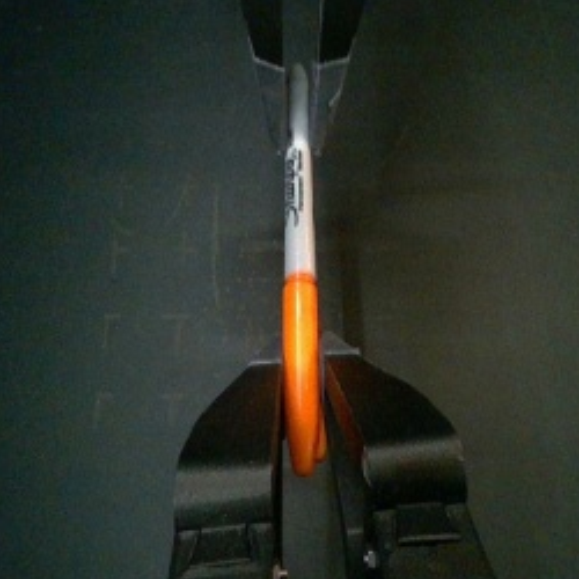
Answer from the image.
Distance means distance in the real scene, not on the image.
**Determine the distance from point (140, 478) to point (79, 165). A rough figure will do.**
16 cm

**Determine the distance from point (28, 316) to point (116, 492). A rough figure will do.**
10 cm

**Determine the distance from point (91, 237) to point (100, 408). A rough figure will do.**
8 cm

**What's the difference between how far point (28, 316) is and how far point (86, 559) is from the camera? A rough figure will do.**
3 cm

